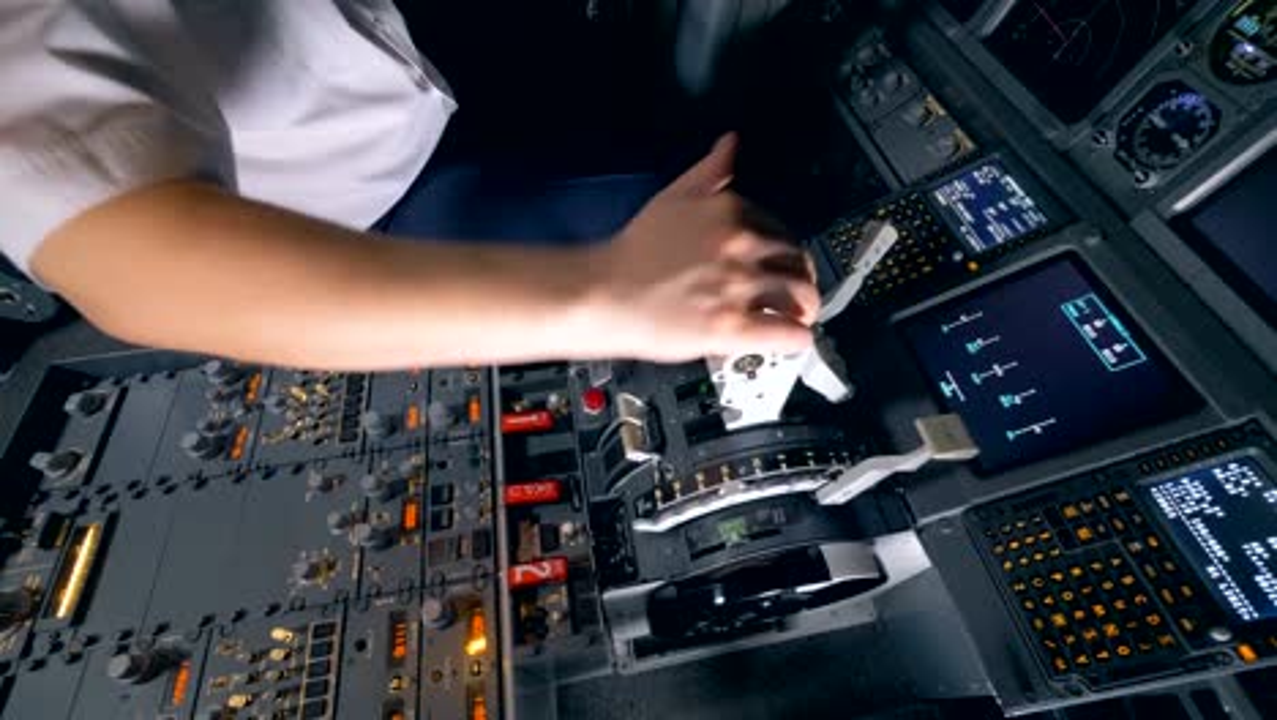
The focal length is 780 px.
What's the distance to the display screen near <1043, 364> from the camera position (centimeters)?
49.9 centimeters.
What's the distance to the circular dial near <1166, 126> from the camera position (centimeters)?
51.6 centimeters.
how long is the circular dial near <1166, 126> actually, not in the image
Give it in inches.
2.8 inches.
